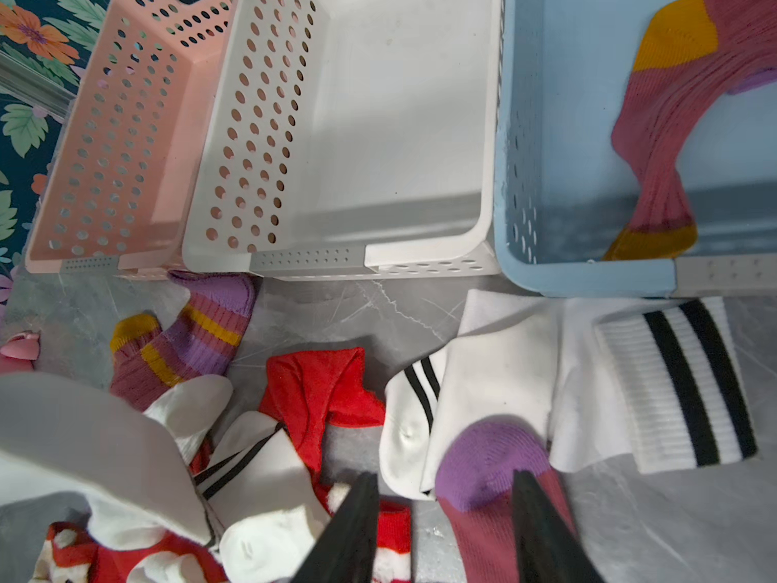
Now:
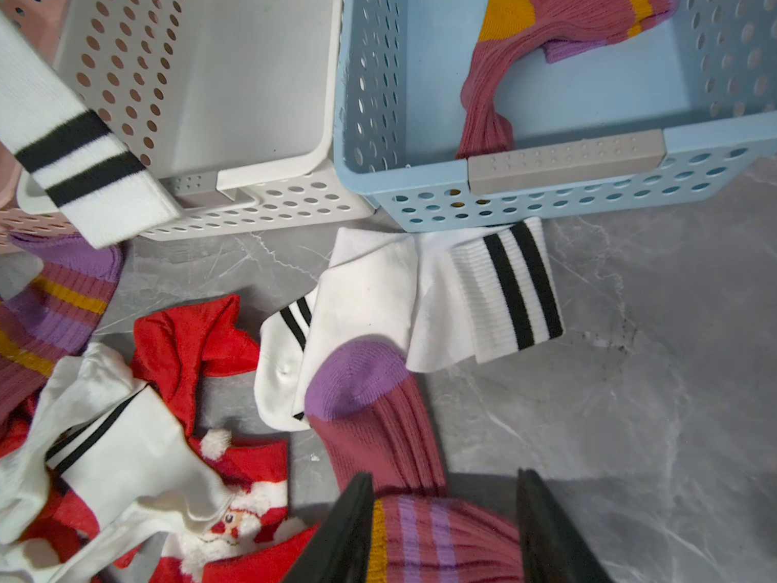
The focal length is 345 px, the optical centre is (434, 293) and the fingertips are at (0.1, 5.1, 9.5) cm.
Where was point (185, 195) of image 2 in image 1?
[332, 268]
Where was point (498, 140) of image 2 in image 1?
[683, 210]
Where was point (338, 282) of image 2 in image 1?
[471, 354]
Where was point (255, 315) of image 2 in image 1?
[377, 369]
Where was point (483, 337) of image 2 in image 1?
[649, 444]
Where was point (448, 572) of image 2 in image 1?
out of view
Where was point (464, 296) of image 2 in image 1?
[621, 387]
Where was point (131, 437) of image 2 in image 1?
[266, 476]
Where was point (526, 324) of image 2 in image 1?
[709, 437]
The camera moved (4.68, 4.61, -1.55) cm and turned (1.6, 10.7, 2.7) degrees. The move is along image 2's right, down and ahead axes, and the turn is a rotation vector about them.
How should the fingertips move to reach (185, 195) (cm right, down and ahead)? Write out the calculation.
In image 1: (332, 268)
Lens distortion: small
Corrected for the turn = (332, 268) rotated by (-1.6, -10.7, -2.7) degrees = (256, 283)
Disparity in y = 283 − 195 = 88 px
Pixels from centre = 283 − 293 = -10 px
Depth = (focal length × move down − pixels from centre × move ahead) ÷ disparity = (345 × 4.61 − (-10) × (-1.55)) ÷ 88 = (1590.45 − 15.5) ÷ 88 = 1574.95 ÷ 88 = 17.9 cm
Right of the camera ≈ -13.1 cm
Down from the camera ≈ -4.7 cm
Offset = (right, down, depth) − fingertips = (-13.1, -4.7, 17.9) − (0.1, 5.1, 9.5) = (-13.2, -9.8, 8.4) cm
Is that point where the fingertips would close? no
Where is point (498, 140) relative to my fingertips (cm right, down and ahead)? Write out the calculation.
In image 1: (683, 210)
Lens distortion: small
Corrected for the turn = (683, 210) rotated by (-1.6, -10.7, -2.7) degrees = (591, 219)
Disparity in x = 591 − 498 = 93 px
Pixels from centre = 591 − 434 = 157 px
Depth = (focal length × move right − pixels from centre × move ahead) ÷ disparity = (345 × 4.68 − 157 × (-1.55)) ÷ 93 = (1614.6 − (-243.35)) ÷ 93 = 1857.95 ÷ 93 = 20.0 cm
Right of the camera ≈ 3.7 cm
Down from the camera ≈ -8.3 cm
Offset = (right, down, depth) − fingertips = (3.7, -8.3, 20.0) − (0.1, 5.1, 9.5) = (3.6, -13.4, 10.5) cm
Is that point where the fingertips would close? no
